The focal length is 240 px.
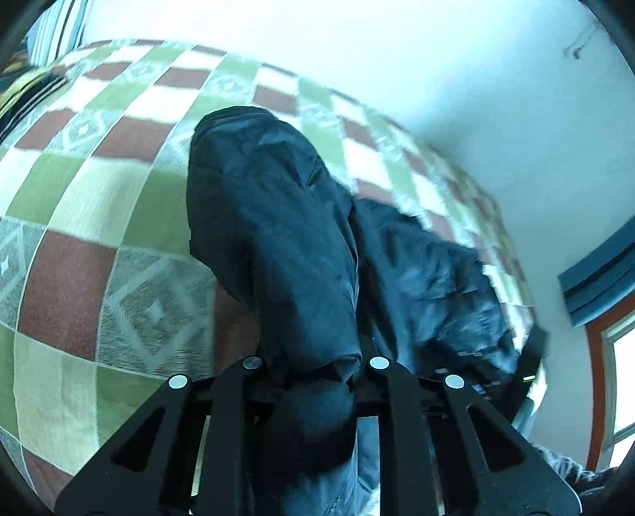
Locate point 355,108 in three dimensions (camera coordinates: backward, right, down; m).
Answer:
(-0.530, 0.095, -0.376)

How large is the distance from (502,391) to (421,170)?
0.512 metres

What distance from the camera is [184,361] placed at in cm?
15.4

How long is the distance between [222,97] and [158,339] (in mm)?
370

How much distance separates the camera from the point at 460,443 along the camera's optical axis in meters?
0.042

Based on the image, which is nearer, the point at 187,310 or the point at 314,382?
the point at 314,382

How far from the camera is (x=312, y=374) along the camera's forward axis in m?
0.079

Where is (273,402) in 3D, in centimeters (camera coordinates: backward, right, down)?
(-6.8, -1.4, 4.6)

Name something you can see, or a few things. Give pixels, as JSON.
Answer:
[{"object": "checked bedspread", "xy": [79, 206]}, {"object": "dark padded jacket", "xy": [278, 222]}]

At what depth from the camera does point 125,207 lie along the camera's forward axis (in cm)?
17.6

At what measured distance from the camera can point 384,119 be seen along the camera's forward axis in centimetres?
60.5

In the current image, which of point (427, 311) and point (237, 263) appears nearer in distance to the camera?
point (237, 263)

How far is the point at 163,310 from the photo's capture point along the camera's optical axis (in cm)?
16.3

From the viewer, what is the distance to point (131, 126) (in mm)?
211

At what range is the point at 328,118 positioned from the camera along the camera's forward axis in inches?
16.98

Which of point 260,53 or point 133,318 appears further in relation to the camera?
point 260,53

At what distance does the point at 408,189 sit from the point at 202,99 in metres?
0.412

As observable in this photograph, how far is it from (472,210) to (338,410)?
2.493ft
